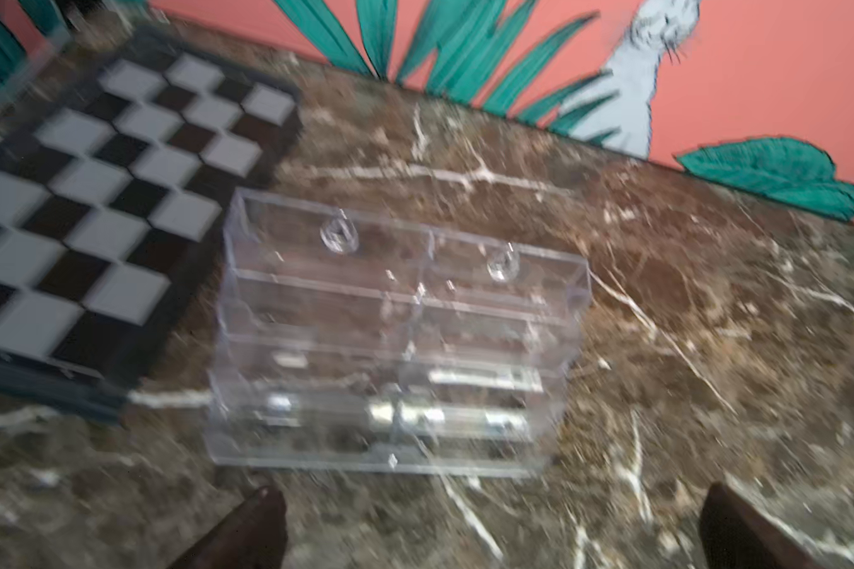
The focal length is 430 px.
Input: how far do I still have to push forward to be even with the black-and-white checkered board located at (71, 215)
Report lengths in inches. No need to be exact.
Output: 7
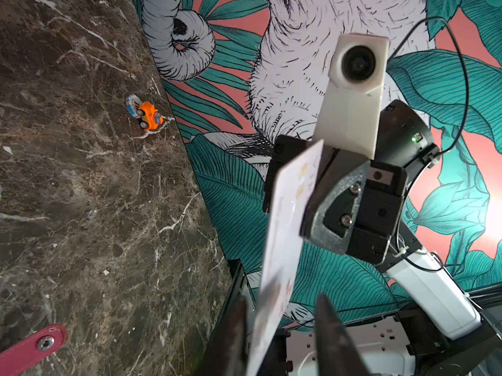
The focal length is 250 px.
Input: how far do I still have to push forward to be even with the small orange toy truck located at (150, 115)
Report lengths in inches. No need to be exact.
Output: 15
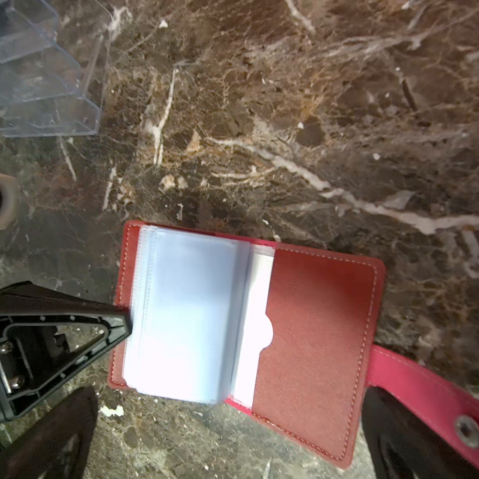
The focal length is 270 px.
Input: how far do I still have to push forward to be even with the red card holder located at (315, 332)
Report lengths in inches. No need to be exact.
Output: 2
